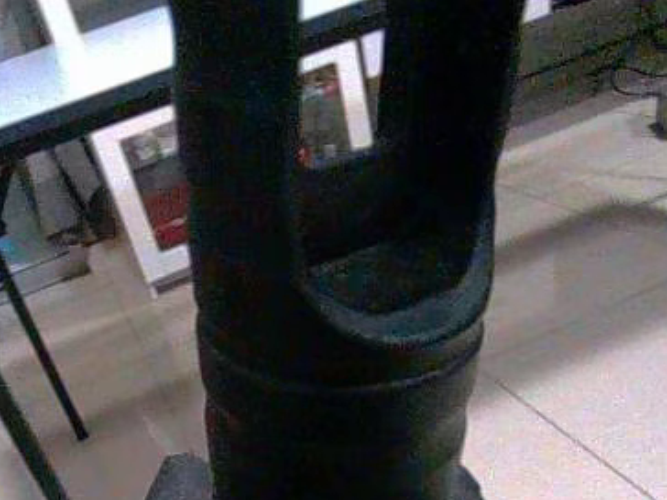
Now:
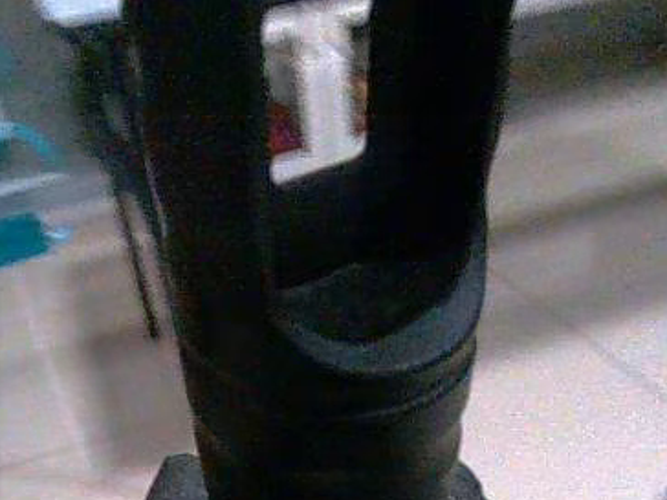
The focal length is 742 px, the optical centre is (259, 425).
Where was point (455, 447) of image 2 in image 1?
on the gripper
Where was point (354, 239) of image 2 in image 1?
on the gripper
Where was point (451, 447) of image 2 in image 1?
on the gripper
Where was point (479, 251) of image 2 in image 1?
on the gripper
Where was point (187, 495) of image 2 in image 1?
on the gripper
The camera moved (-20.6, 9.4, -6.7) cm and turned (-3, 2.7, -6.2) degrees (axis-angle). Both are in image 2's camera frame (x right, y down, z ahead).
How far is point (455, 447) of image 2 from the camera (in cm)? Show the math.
In image 1: it moves with the camera, so can't triangulate
Depth by eye ≈ 6.6 cm
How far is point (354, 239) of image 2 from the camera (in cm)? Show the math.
In image 1: it moves with the camera, so can't triangulate
Depth by eye ≈ 6.1 cm
